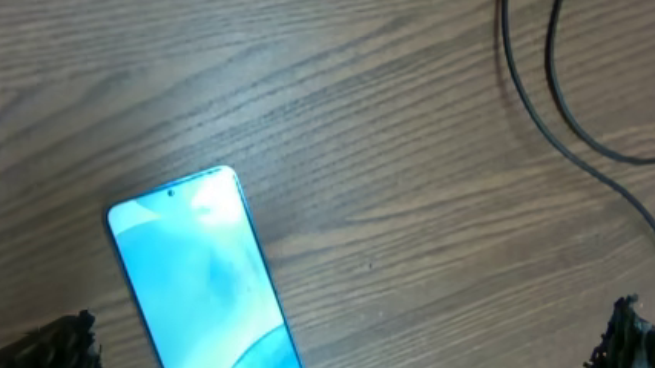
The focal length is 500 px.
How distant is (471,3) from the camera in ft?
1.134

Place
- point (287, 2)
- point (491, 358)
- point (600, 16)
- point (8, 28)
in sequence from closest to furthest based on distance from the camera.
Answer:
point (8, 28)
point (287, 2)
point (491, 358)
point (600, 16)

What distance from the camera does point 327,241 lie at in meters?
0.318

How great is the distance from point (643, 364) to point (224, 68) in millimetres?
261

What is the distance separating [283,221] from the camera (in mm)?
309

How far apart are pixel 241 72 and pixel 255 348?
16.4 centimetres

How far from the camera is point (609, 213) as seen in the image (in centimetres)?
38.8

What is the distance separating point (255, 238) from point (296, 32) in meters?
0.129

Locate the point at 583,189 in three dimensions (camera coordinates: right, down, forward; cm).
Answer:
(19.7, 0.4, 37.9)

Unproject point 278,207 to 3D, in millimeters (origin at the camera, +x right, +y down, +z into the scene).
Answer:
(-30, 14, 307)

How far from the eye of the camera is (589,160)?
1.251 ft

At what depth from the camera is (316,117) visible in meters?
0.314

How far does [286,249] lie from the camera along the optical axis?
12.18 inches

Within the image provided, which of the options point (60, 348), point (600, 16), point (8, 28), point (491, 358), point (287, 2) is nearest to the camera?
point (60, 348)

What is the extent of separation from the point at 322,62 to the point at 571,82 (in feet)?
0.649

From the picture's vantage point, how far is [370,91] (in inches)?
12.76

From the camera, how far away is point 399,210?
1.090ft

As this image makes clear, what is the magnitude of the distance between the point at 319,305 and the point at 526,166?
0.182 meters

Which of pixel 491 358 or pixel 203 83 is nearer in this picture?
pixel 203 83

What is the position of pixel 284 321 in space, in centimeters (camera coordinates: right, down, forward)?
(-2.6, 8.2, 30.1)

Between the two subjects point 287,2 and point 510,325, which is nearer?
point 287,2

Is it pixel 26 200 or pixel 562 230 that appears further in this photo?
pixel 562 230

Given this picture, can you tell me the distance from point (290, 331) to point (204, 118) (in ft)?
0.460
